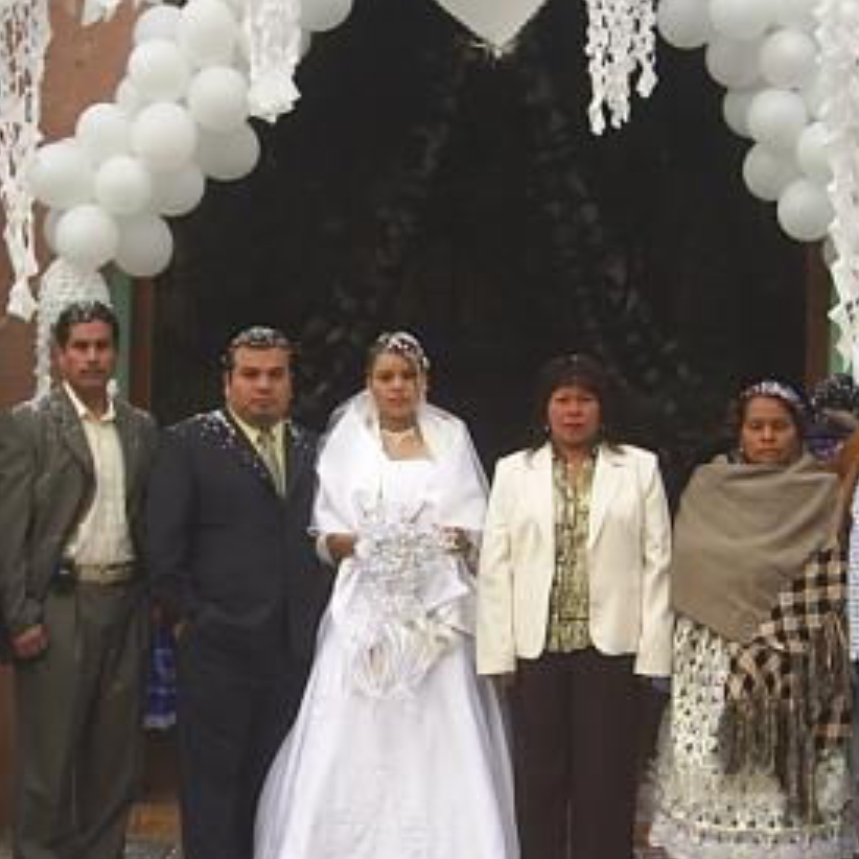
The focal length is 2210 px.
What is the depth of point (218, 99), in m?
7.135
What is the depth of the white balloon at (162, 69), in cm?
713.3
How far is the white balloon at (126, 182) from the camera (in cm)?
717.2
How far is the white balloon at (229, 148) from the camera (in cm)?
735.2
